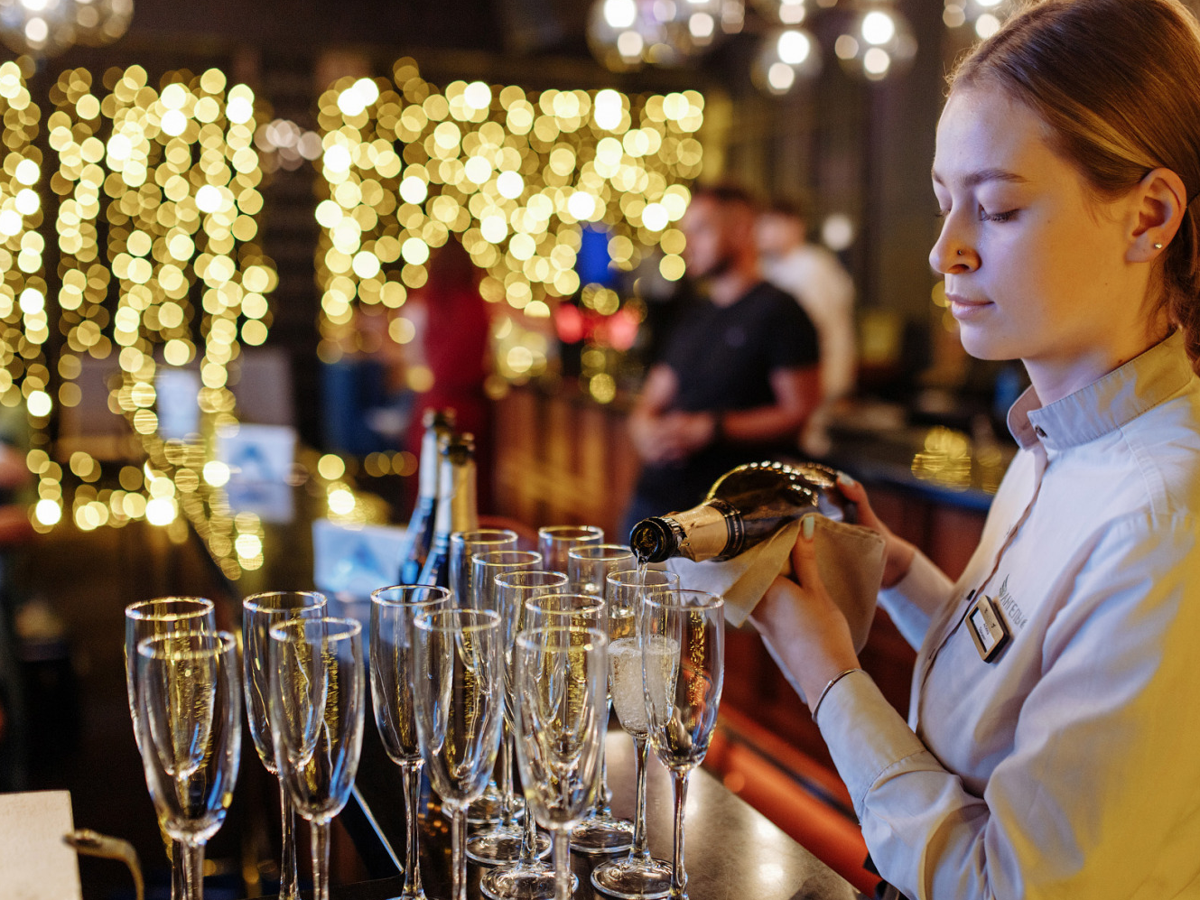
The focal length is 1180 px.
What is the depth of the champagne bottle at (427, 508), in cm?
176.6
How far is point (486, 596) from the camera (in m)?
1.229
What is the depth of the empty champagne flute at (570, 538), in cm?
140.4
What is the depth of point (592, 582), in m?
1.269
